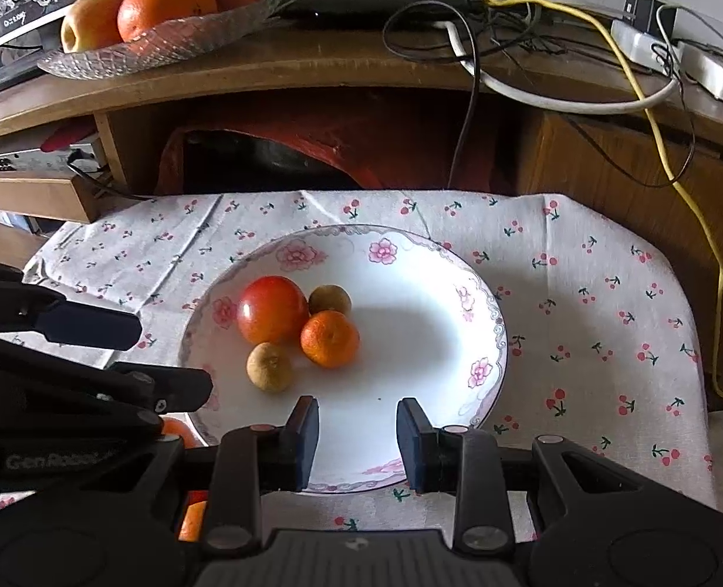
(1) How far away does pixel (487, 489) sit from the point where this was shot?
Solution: 7.0 centimetres
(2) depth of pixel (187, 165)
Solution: 43.0 centimetres
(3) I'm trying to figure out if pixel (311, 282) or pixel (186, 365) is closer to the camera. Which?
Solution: Pixel (186, 365)
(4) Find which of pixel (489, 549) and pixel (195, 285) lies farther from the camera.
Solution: Pixel (195, 285)
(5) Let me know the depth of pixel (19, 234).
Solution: 63.7 centimetres
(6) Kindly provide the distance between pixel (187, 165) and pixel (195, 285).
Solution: 18.2 centimetres
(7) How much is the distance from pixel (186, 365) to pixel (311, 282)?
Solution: 10.3 centimetres
